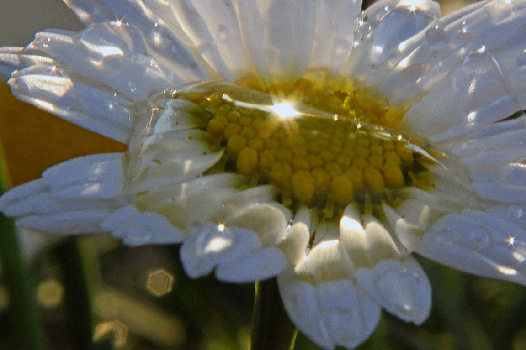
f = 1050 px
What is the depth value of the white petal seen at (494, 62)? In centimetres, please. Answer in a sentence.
The white petal seen at (494, 62) lies at roughly 4.1 centimetres from the camera.

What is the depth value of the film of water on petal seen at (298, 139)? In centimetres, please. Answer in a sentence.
The film of water on petal seen at (298, 139) lies at roughly 3.9 centimetres from the camera.

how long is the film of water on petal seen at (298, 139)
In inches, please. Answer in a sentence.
End to end, the film of water on petal seen at (298, 139) spans about 0.5 inches.

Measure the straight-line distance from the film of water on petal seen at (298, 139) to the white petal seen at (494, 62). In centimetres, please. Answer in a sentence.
distance from the film of water on petal seen at (298, 139) to the white petal seen at (494, 62) is roughly 0.8 centimetres

